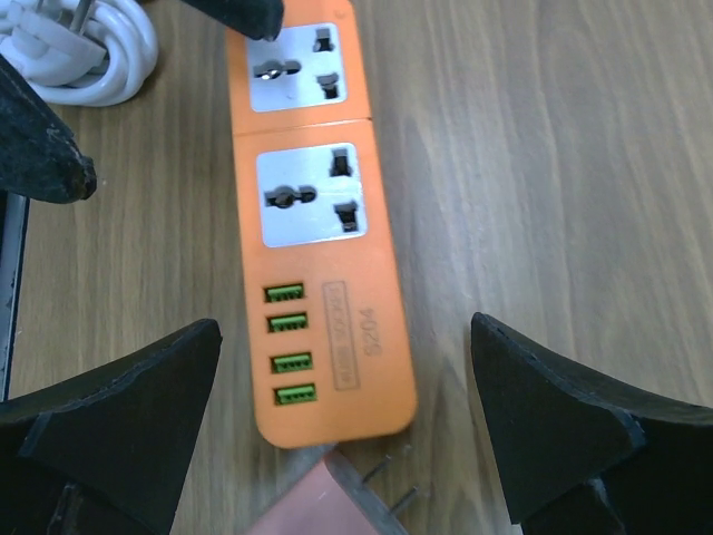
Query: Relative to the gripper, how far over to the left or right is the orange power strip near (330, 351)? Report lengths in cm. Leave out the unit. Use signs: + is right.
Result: -0.4
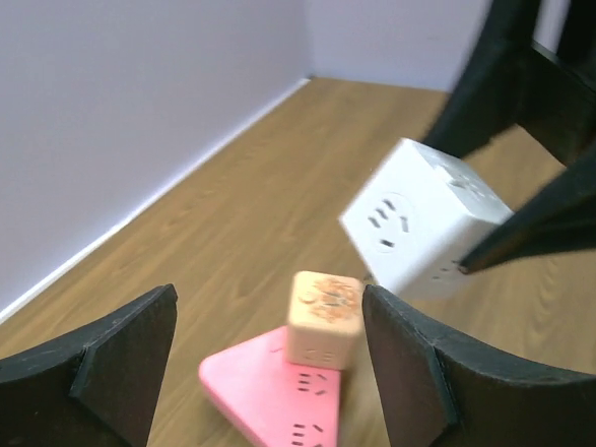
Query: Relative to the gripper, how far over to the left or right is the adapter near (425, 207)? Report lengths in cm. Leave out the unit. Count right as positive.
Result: 7.1
